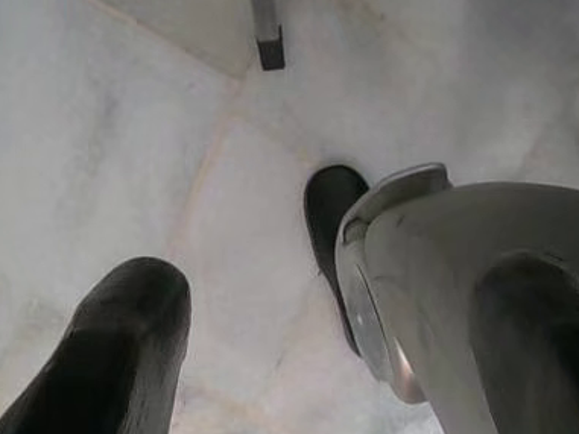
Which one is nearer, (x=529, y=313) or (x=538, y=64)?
(x=529, y=313)

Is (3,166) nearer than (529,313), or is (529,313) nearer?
(529,313)

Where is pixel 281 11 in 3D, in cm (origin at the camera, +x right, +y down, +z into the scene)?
(-0.7, -18.7, 57.2)

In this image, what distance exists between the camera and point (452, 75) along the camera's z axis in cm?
57.3

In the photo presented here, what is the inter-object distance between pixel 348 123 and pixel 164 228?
0.664 ft

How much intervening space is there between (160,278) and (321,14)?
20.34 inches

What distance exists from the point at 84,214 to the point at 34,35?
6.76 inches

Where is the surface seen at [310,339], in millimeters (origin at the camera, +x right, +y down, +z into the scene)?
(21, 122, 594)

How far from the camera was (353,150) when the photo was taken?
22.88 inches

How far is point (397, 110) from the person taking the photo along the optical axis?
578 mm

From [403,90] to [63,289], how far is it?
38.1cm

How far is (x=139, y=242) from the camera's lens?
59.1 centimetres

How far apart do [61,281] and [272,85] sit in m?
0.281

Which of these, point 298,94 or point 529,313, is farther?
point 298,94

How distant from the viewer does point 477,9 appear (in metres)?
0.568

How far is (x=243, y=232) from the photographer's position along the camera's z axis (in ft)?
1.932

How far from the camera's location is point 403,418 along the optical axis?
59.7 centimetres

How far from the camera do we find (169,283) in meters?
0.097

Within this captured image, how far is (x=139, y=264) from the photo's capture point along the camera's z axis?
102mm

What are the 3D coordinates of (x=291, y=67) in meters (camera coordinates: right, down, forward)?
(0.001, -0.138, 0.576)

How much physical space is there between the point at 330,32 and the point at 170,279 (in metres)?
0.510
